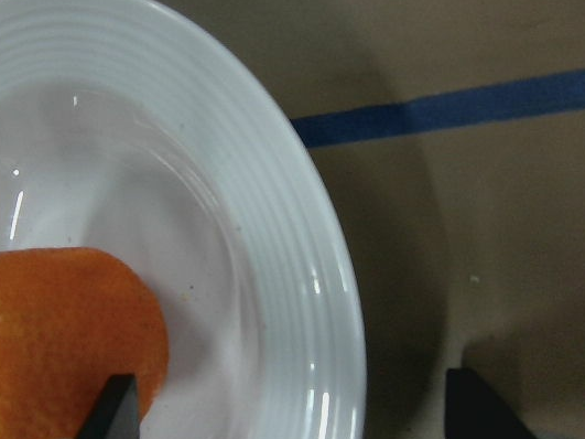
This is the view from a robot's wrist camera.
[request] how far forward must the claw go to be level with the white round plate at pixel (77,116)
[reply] 1.1 inches
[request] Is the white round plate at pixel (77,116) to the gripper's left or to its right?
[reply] left
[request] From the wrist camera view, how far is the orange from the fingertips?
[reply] 3.1 inches
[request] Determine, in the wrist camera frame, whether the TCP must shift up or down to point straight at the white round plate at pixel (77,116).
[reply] up
